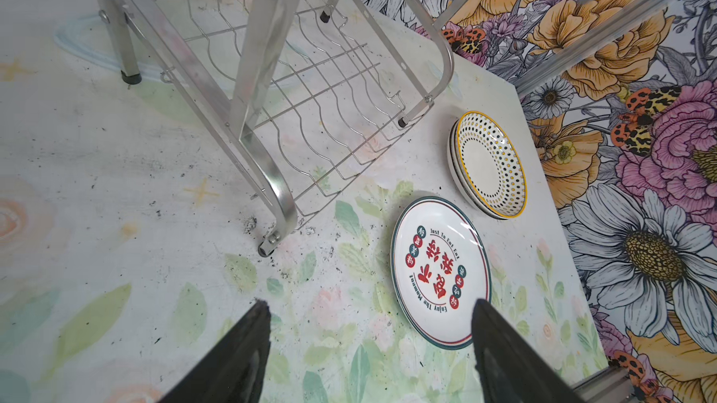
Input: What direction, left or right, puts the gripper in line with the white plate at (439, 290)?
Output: right
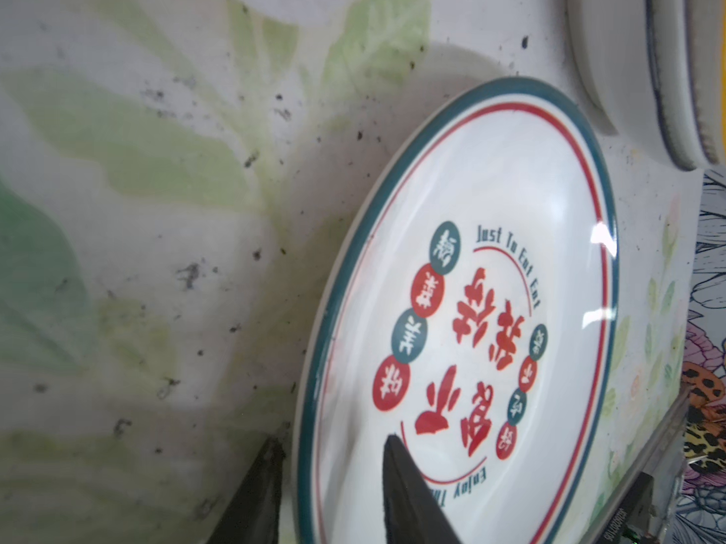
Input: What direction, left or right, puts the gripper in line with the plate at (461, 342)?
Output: right
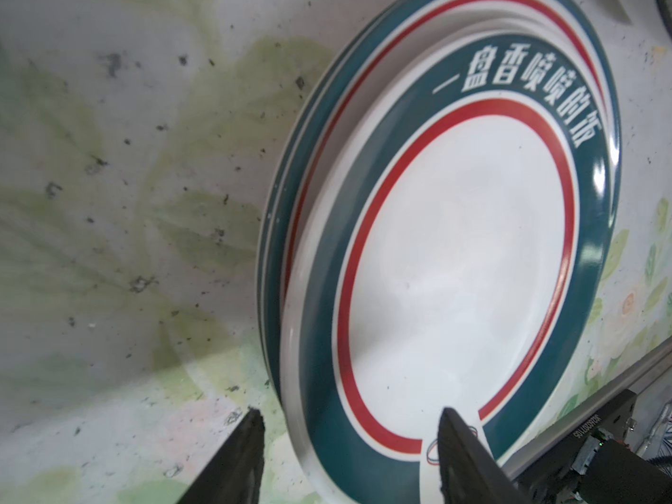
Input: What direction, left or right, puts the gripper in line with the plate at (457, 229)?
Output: right
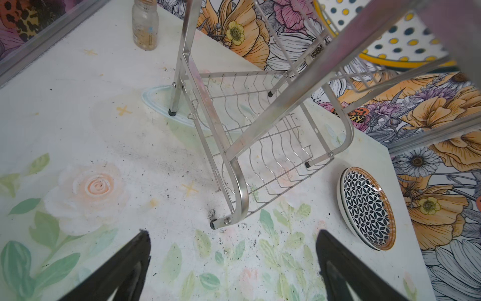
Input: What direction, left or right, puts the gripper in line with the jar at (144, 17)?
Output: left
